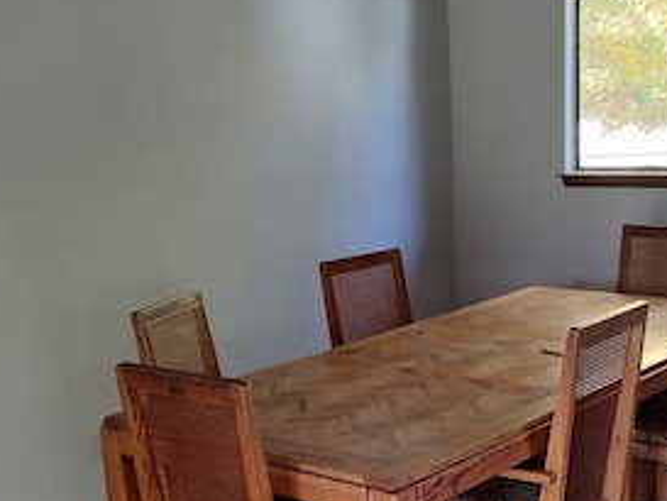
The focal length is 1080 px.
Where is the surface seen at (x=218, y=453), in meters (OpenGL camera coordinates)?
(-0.23, -0.41, -2.16)

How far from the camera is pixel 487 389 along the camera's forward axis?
277 centimetres

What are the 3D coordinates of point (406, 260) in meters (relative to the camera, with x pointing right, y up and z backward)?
(0.34, -0.05, -5.04)

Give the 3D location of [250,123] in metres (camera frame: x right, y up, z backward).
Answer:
(-0.31, 0.47, -4.17)

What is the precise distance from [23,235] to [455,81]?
2528mm

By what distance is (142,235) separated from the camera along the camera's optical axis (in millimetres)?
3753

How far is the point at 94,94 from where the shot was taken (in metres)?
3.59

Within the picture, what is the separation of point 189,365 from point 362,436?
2.53ft

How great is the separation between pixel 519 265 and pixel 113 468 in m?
2.92

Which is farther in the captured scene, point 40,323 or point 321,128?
point 321,128

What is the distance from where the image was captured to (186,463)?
7.34 feet

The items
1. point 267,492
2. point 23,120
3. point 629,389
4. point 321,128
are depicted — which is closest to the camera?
point 267,492

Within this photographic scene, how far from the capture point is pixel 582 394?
2.46m

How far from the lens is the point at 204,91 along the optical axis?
3970 mm

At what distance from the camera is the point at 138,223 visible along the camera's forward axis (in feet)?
12.3

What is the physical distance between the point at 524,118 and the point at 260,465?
10.7 feet

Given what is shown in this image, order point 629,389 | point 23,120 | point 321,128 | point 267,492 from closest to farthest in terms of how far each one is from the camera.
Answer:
1. point 267,492
2. point 629,389
3. point 23,120
4. point 321,128

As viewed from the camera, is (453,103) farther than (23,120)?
Yes

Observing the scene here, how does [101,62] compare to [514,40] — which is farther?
[514,40]

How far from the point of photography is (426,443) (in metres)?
2.35

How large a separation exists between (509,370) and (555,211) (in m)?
2.16

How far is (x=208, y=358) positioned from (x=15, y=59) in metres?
1.08

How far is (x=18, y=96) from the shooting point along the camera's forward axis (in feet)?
11.0
